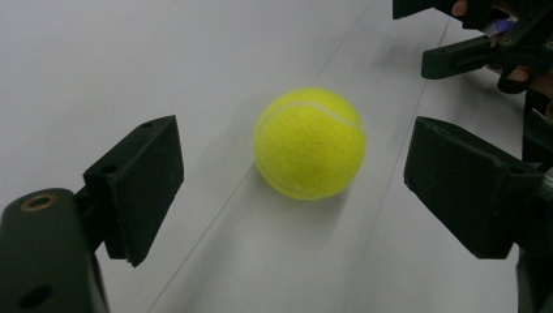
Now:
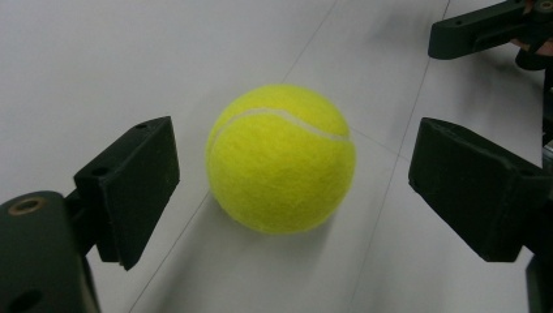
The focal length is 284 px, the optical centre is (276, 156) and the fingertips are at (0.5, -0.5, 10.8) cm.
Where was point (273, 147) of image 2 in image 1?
[309, 126]
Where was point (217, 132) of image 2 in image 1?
[265, 119]
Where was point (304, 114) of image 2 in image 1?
[330, 106]
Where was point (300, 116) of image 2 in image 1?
[328, 107]
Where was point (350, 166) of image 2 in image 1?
[362, 146]
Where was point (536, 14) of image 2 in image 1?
[500, 47]
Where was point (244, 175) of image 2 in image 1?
[287, 145]
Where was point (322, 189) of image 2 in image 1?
[343, 159]
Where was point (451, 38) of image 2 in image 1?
[438, 63]
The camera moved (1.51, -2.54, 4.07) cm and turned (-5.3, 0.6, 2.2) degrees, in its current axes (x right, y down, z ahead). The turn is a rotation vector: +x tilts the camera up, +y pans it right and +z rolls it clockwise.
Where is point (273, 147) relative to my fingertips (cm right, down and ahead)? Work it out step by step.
Match in image 1: (309, 126)
Lens distortion: small
With the camera's turn undone = (309, 126) rotated by (5.3, -0.6, -2.2) degrees = (305, 98)
Shift in y = 98 - 147 = -49 px
Pixels from centre = 98 - 156 = -58 px
Depth = (focal length * move down - pixels from centre * move ahead) / shift = (284 * (-2.54) - (-58) * 4.07) / (-49) = (-721.36 - (-236.06)) / (-49) = -485.3 / (-49) = 9.9 cm
Right of the camera = (x - centre x) * depth / focal length = (273 - 276) * 9.9 / 284 = -0.1 cm
Down from the camera = (y - centre y) * depth / focal length = (147 - 156) * 9.9 / 284 = -0.3 cm
Offset = (right, down, depth) - fingertips = (-0.1, -0.3, 9.9) - (0.5, -0.5, 10.8) = (-0.6, 0.2, -0.9) cm
Would closing now pinch that exact spot? yes
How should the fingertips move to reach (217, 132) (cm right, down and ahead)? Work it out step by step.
Match in image 1: (265, 119)
Lens distortion: small
With the camera's turn undone = (265, 119) rotated by (5.3, -0.6, -2.2) degrees = (260, 92)
Shift in x = 260 - 217 = 43 px
Pixels from centre = 260 - 276 = -16 px
Depth = (focal length * move right - pixels from centre * move ahead) / shift = (284 * 1.51 - (-16) * 4.07) / 43 = (428.84 - (-65.12)) / 43 = 493.96 / 43 = 11.5 cm
Right of the camera = (x - centre x) * depth / focal length = (217 - 276) * 11.5 / 284 = -2.4 cm
Down from the camera = (y - centre y) * depth / focal length = (132 - 156) * 11.5 / 284 = -1.0 cm
Offset = (right, down, depth) - fingertips = (-2.4, -1.0, 11.5) - (0.5, -0.5, 10.8) = (-2.9, -0.5, 0.7) cm
Would closing now pinch that exact spot? maybe
